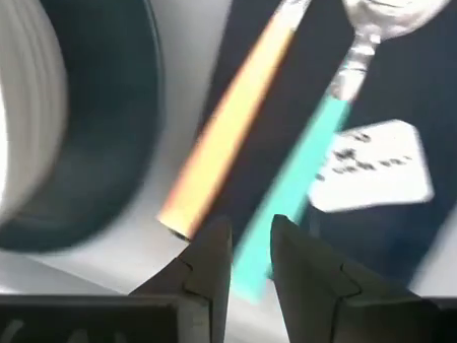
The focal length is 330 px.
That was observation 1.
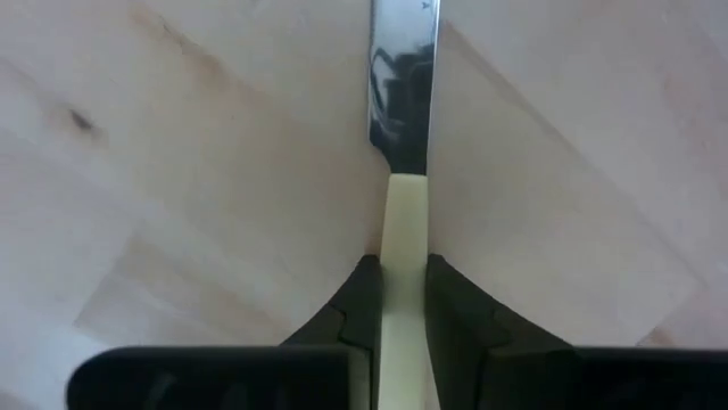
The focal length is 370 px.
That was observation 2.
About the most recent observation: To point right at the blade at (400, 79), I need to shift zero centimetres to the left and five centimetres up.
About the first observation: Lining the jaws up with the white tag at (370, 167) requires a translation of six centimetres to the right and zero centimetres up.
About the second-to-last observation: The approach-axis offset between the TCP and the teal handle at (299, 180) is five centimetres.
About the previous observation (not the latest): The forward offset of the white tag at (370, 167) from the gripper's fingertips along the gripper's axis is four centimetres.
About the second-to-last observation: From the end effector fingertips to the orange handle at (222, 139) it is six centimetres.
